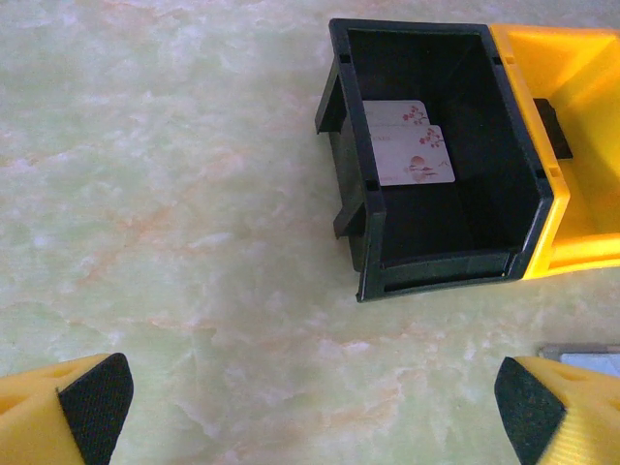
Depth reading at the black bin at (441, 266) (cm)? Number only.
24.3
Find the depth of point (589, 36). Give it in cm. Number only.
29.2
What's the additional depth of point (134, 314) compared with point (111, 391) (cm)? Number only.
15.6
